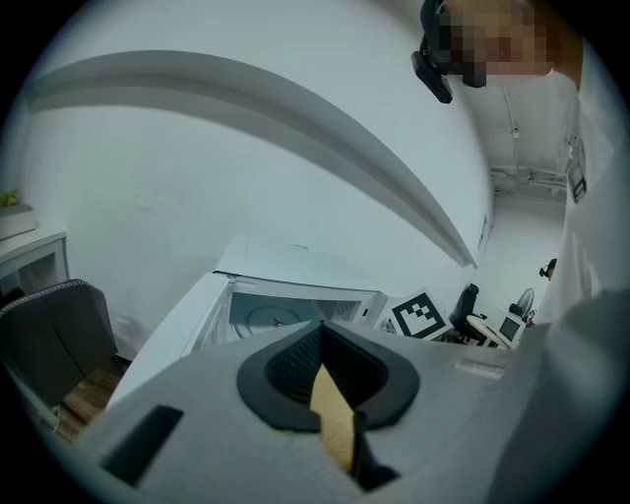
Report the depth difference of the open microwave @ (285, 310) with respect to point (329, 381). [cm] Just about 18.0 centimeters.
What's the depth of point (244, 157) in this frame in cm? Somewhere near 44.8 centimeters.
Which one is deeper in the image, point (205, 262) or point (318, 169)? Point (318, 169) is further away.
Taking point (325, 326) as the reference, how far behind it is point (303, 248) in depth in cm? Roughly 54.0 centimeters.
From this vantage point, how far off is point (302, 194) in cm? I'd say 57.3 centimeters.
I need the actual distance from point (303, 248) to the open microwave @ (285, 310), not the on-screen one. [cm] Looks like 26.8 centimeters.
